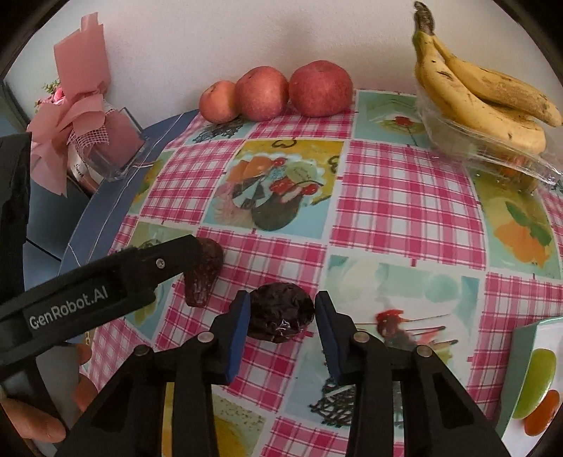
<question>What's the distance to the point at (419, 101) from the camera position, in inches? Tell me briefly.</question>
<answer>The point at (419, 101) has a depth from the camera of 5.7 in.</answer>
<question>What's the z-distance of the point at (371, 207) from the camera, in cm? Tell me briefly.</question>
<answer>From where the picture was taken, the point at (371, 207) is about 15.1 cm away.</answer>
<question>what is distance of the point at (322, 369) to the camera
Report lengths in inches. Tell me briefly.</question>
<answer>The camera is separated from the point at (322, 369) by 4.6 in.</answer>
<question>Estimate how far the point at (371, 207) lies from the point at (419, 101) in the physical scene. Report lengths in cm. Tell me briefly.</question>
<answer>The point at (371, 207) lies at a distance from the point at (419, 101) of about 13.0 cm.</answer>
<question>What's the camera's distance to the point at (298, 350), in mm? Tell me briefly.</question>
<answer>The depth of the point at (298, 350) is 127 mm.</answer>
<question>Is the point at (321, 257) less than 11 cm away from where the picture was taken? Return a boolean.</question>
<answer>False</answer>
